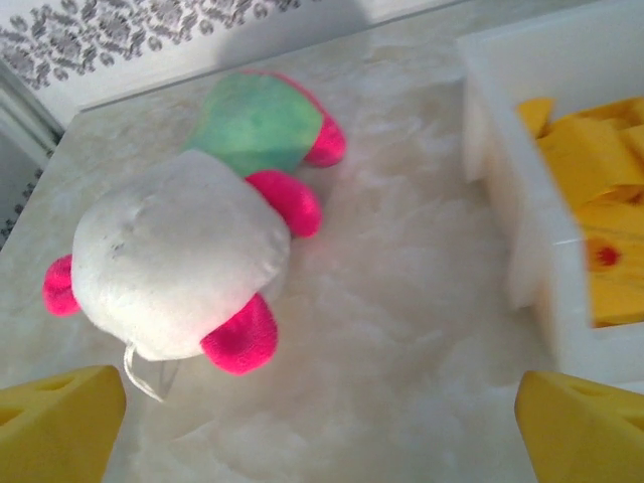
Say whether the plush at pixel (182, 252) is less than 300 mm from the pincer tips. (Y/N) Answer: Y
